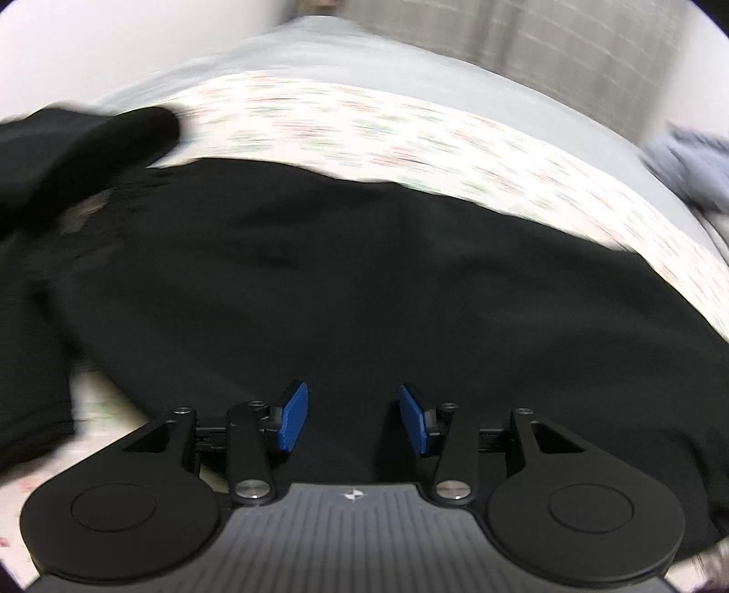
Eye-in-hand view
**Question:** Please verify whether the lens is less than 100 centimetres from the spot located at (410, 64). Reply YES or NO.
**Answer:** YES

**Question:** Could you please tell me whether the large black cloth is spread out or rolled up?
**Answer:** The large black cloth is spread out, with some loose folds and creases.

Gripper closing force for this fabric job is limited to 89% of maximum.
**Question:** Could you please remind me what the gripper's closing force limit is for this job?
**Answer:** 89% of maximum

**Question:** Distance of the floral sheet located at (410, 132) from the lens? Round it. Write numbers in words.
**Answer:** Thirty-two centimetres

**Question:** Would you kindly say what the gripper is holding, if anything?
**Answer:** The gripper doesn't appear to be holding anything, as there is nothing gripped between its blue-tipped fingers.

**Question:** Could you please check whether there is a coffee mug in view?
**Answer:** No, there is no coffee mug in view.

